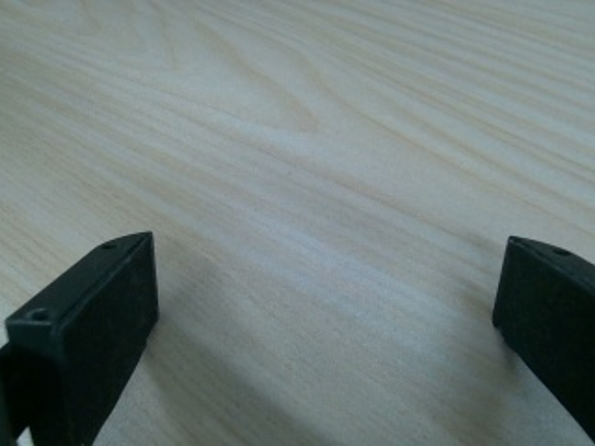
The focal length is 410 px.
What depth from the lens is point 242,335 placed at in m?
0.099

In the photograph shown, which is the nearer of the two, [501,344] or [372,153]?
[501,344]

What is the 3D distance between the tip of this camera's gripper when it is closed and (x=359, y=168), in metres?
0.029

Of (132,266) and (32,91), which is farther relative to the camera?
(32,91)

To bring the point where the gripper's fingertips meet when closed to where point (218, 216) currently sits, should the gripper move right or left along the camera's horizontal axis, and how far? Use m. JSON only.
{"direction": "left", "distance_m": 0.028}

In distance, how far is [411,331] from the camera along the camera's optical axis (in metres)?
0.100

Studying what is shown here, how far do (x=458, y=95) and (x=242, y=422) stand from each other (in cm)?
12.1

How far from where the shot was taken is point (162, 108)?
13.3cm

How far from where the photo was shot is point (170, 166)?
122mm

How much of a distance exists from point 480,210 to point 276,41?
3.71 inches

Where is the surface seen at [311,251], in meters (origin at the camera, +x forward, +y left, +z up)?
(0.110, -0.004, -0.008)

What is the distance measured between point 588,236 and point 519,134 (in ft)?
0.124

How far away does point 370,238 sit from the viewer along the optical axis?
11.2 centimetres

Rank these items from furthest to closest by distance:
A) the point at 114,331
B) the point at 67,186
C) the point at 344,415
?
the point at 67,186, the point at 344,415, the point at 114,331

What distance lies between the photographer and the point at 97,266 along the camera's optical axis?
0.069 m

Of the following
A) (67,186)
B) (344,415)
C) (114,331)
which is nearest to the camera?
(114,331)

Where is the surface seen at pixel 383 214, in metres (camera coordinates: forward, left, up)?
(0.116, -0.024, 0.002)

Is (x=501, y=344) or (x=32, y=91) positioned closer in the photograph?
(x=501, y=344)

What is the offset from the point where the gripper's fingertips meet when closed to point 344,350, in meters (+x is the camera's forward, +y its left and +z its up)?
(-0.015, -0.006, -0.024)

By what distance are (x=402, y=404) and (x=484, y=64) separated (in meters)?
0.120

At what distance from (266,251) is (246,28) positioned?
9.4 cm

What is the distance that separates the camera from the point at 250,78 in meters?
0.141

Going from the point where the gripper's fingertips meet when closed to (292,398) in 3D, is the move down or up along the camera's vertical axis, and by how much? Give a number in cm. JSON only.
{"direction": "down", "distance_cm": 3.4}

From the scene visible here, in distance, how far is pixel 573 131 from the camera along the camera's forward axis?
0.434ft

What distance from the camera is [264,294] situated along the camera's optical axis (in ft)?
0.342

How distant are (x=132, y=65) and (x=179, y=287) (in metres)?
0.087

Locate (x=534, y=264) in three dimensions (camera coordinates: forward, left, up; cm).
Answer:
(7.6, -4.4, -0.8)
